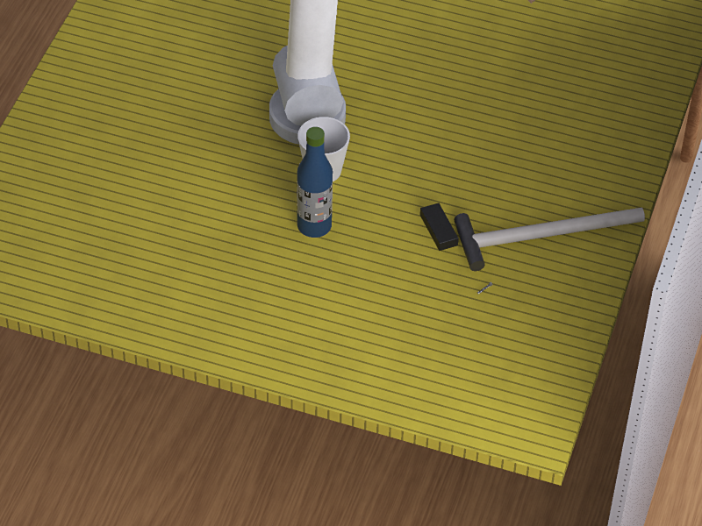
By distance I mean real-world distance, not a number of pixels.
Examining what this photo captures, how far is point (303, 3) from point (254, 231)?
40.3 centimetres

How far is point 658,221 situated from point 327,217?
1.379 meters

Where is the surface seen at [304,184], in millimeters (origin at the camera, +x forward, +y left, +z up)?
(3830, 79, 132)

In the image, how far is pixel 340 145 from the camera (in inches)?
157.75

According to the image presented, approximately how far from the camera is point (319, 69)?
3.961 meters

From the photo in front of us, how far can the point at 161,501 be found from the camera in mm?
4570

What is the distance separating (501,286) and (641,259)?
1201 mm

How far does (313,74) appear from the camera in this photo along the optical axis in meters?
3.966

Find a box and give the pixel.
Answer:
(439, 226)

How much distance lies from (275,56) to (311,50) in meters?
0.141

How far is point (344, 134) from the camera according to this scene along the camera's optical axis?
3.981 m

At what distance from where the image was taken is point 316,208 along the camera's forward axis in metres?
3.867

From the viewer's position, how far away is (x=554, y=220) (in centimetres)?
396.2

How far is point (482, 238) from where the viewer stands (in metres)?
3.900

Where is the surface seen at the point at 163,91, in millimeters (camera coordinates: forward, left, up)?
(4143, 341, 312)
